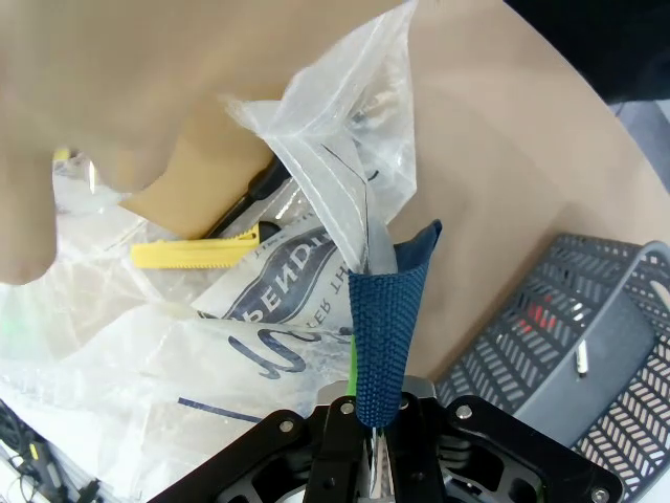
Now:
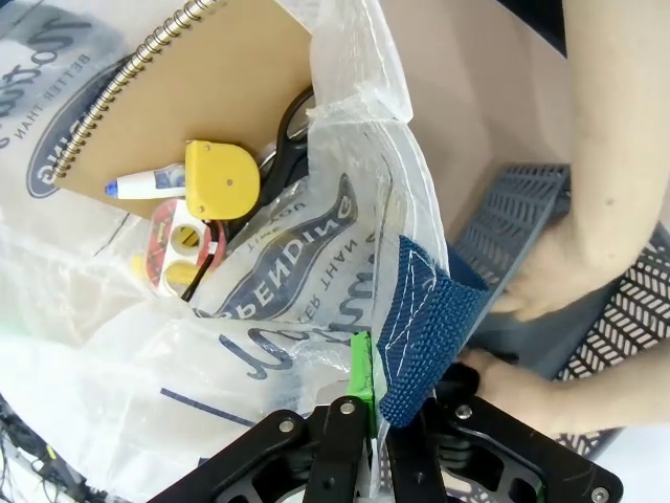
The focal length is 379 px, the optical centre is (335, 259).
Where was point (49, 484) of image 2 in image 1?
[27, 483]
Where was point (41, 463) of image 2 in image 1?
[21, 460]
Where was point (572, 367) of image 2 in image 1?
[590, 440]
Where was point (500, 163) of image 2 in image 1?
[556, 234]
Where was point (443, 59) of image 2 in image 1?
[515, 119]
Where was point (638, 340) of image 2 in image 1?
[660, 418]
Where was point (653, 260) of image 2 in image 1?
out of view
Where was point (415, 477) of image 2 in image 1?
on the gripper
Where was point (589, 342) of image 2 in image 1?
[610, 416]
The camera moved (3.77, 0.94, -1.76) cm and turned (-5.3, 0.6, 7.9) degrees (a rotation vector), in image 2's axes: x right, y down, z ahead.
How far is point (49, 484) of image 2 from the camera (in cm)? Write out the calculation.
Match in image 1: (27, 483)
Lens distortion: too large to triangulate
Estimated depth ≈ 48.0 cm
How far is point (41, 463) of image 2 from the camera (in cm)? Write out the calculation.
Match in image 1: (21, 460)
Lens distortion: too large to triangulate
Estimated depth ≈ 47.0 cm
